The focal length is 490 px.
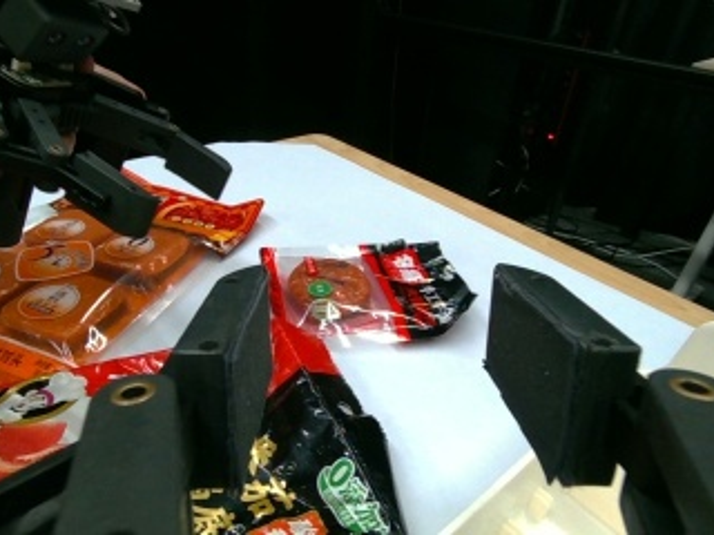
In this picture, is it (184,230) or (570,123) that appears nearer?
(184,230)

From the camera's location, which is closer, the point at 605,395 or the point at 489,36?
the point at 605,395

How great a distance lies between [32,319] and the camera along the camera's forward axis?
0.293 m

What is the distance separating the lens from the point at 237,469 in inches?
2.92

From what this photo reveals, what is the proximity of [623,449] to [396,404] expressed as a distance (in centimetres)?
22.9

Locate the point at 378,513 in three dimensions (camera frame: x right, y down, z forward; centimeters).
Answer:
(0.9, 10.2, 20.1)

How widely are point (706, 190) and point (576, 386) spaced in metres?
2.167

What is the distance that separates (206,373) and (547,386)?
54mm

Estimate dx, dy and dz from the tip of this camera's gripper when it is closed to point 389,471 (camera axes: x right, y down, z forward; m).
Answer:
(0.011, 0.089, 0.115)

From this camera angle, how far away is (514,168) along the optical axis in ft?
6.155

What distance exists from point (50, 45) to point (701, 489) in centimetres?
28.1

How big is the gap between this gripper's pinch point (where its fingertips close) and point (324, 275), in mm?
250

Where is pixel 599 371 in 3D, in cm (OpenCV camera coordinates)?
(3.5, 1.5, 7.1)

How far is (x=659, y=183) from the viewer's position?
1.902 metres

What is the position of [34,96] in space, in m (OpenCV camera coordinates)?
(-0.156, -0.083, 0.227)

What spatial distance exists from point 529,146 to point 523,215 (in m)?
0.279

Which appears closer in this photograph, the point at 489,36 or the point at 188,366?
the point at 188,366

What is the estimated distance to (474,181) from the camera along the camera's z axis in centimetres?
170.5

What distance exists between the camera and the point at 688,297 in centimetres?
159.3

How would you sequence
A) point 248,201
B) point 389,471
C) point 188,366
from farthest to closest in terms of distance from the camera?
point 248,201, point 389,471, point 188,366

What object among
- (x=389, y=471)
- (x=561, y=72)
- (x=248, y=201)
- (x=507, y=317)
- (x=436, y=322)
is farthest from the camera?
(x=561, y=72)

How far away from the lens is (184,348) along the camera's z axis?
0.071 meters

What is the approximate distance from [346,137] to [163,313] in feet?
4.367

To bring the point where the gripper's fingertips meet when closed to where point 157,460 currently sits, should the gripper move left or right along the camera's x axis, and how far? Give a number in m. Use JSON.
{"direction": "left", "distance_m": 0.027}

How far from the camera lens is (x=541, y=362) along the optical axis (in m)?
0.082

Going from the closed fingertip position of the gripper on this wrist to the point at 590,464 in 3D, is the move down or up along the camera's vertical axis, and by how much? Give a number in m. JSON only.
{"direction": "down", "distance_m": 0.024}

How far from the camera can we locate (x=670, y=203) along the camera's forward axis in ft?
6.252
